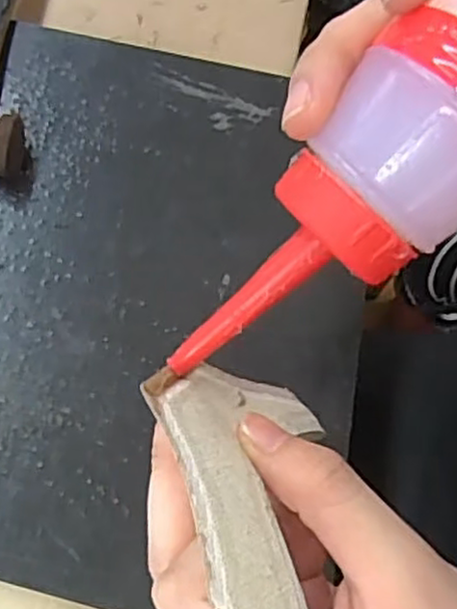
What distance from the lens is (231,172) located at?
0.390 metres

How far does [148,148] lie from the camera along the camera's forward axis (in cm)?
38.6

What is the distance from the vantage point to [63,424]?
1.082ft

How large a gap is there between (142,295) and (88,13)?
203 millimetres

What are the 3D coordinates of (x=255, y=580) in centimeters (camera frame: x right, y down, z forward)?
(0.5, 5.8, 15.2)

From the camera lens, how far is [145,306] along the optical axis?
357mm

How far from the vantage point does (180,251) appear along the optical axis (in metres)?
0.371

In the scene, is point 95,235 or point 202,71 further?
point 202,71

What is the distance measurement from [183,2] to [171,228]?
17.5 cm

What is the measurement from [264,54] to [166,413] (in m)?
0.335

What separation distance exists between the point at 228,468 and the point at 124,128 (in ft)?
0.859

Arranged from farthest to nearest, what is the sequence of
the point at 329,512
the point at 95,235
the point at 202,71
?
the point at 202,71 > the point at 95,235 > the point at 329,512

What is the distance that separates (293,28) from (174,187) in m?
0.150

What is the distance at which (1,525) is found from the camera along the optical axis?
1.013 feet

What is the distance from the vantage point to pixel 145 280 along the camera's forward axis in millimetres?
361

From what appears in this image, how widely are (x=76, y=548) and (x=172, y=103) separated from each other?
24.5 cm

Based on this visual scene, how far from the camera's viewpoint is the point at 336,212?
165 mm

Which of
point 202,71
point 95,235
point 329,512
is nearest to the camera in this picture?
point 329,512

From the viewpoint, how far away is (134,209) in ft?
1.226

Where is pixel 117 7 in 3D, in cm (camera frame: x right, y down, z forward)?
(-7.3, -19.2, 44.5)

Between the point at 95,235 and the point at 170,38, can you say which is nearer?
the point at 95,235

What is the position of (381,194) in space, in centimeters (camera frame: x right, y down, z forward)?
(3.2, -2.4, 16.2)
